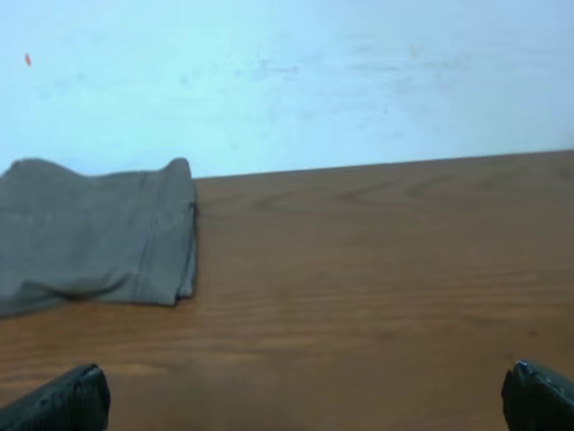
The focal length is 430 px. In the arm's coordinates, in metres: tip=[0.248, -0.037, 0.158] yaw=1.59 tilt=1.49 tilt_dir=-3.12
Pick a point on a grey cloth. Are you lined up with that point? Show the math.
Grey cloth: at (47, 237)
Where the gripper would land if lowered vertically: below the image
Gap right in the image ≈ -0.253 m
Gap up in the image ≈ 0.286 m
Image right, in the arm's axes = (cos(yaw), sin(yaw)) = (cos(1.59), sin(1.59)) = (-0.019, 1.000)
Image up, in the arm's axes = (-sin(yaw), cos(yaw)) = (-1.000, -0.019)
Move = gap right × image right + gap up × image up = -0.253 × (-0.019, 1.000) + 0.286 × (-1.000, -0.019) = (-0.281, -0.258) m
New position = tip + move = (0.248, -0.037) + (-0.281, -0.258) = (-0.033, -0.295) m
Distance to move = √((-0.281)² + (-0.258)²) = 0.381 m
Lined up (within 0.02 m)? 0.381 ≥ 0.02, so no
